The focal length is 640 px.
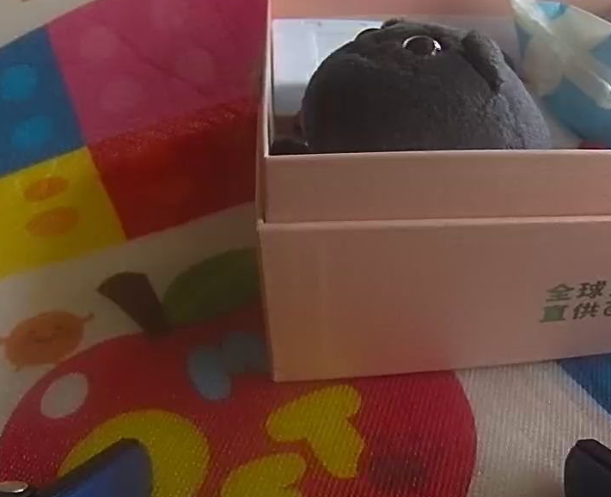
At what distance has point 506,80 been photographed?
0.513ft

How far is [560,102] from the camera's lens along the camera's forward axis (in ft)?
0.728

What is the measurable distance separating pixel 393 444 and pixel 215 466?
0.047 meters

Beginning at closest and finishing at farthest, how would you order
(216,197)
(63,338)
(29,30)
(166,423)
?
(166,423)
(63,338)
(216,197)
(29,30)

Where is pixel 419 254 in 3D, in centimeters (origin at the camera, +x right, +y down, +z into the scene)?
(2.8, 0.1, 15.6)

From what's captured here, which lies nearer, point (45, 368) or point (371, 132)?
point (371, 132)

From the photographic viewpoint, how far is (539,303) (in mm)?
166

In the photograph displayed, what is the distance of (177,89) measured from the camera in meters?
0.341

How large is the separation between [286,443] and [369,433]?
2.2 centimetres

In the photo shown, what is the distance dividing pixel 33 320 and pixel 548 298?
166 mm

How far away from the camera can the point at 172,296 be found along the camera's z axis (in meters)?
0.215

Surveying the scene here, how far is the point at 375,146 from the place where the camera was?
0.513ft

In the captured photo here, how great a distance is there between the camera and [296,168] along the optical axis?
14.1 cm

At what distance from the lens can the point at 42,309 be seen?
21.2cm

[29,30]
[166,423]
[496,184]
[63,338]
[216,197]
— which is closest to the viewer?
[496,184]

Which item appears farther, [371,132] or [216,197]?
[216,197]

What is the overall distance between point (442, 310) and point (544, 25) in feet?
0.544

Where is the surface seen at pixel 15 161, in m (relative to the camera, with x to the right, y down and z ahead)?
(-0.151, -0.047, 0.308)

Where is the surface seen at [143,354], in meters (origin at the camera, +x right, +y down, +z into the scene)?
(-0.050, 0.032, 0.192)

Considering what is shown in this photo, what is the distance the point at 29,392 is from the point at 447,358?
0.125 meters

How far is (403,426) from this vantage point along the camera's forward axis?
0.166 metres

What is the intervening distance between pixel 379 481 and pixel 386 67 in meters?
0.104

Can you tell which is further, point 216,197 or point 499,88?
point 216,197
